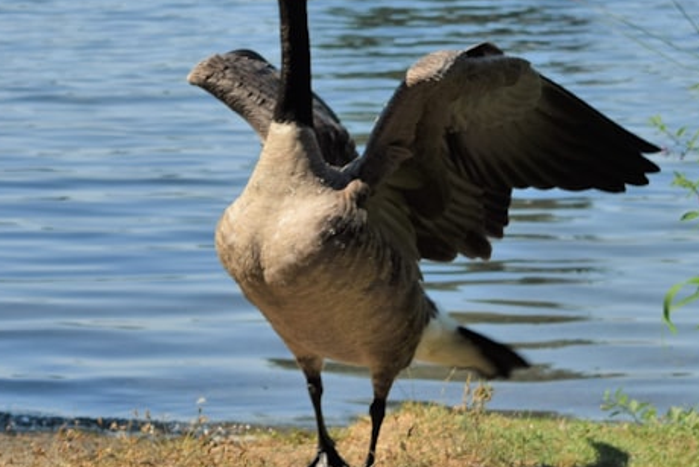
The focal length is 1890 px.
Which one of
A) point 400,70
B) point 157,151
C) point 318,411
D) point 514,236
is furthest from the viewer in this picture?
point 400,70

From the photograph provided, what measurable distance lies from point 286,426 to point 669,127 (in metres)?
6.65

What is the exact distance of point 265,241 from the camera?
19.4 ft

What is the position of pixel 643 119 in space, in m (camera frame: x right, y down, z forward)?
(2.35, -0.91, 15.01)

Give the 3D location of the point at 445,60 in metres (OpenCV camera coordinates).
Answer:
(0.30, -0.55, 5.94)

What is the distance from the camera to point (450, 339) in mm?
6684

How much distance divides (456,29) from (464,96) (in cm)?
1418

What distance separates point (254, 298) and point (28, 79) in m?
12.7

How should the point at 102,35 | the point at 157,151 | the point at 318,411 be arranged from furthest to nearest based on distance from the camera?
the point at 102,35, the point at 157,151, the point at 318,411

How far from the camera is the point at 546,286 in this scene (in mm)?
11165

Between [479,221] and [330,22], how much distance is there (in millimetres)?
14862

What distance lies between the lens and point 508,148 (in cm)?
662

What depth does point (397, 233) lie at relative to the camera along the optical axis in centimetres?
647

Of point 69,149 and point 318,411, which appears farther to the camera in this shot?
point 69,149

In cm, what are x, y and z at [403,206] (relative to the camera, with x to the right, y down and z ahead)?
(19, -10, 657)

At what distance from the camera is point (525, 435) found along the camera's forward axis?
6860mm

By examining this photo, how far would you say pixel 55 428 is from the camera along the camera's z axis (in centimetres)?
804

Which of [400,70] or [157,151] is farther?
[400,70]

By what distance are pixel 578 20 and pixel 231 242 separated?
1552 cm

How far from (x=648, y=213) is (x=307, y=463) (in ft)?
21.7

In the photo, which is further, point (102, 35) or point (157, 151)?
point (102, 35)

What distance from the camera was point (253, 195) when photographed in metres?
6.02

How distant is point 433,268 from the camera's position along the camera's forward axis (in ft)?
38.5
